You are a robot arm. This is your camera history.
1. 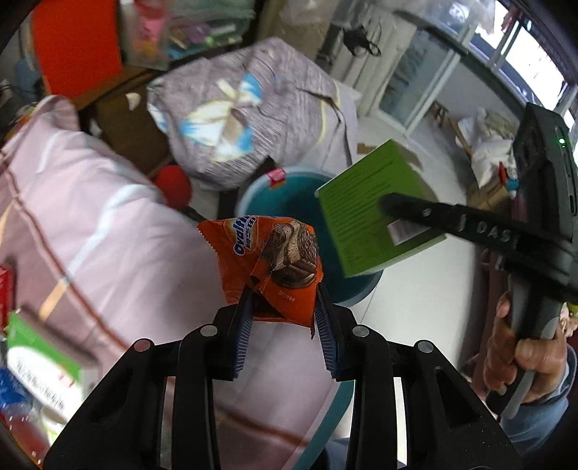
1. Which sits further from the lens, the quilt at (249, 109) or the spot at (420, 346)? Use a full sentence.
Comparing the quilt at (249, 109) and the spot at (420, 346), the more distant object is the quilt at (249, 109).
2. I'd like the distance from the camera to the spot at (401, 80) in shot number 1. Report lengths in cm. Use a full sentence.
The spot at (401, 80) in shot number 1 is at a depth of 109.6 cm.
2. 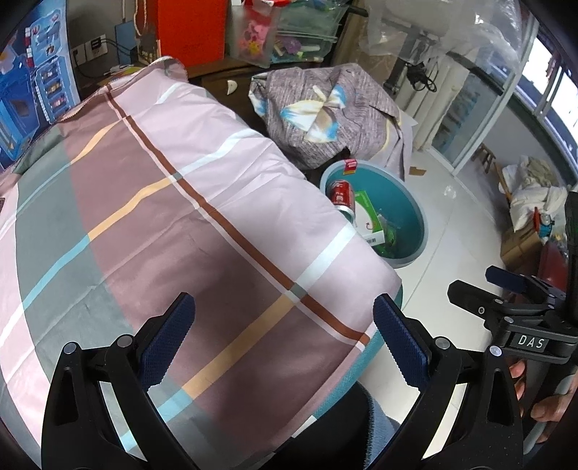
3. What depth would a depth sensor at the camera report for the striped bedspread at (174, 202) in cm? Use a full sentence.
The camera sees the striped bedspread at (174, 202) at a depth of 23.4 cm.
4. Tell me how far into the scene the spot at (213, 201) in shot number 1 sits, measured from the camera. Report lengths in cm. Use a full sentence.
Judging by eye, the spot at (213, 201) in shot number 1 is 79.7 cm from the camera.
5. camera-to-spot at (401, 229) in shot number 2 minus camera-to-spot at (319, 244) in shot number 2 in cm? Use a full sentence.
Relative to the spot at (319, 244) in shot number 2, the spot at (401, 229) in shot number 2 is further back by 21.4 cm.
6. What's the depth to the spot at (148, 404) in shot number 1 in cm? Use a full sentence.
The depth at the spot at (148, 404) in shot number 1 is 4.3 cm.
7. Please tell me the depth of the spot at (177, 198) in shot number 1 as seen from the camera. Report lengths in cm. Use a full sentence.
The spot at (177, 198) in shot number 1 appears at a camera distance of 68.3 cm.
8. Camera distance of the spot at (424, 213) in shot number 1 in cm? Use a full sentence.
The camera sees the spot at (424, 213) in shot number 1 at a depth of 12.6 cm.
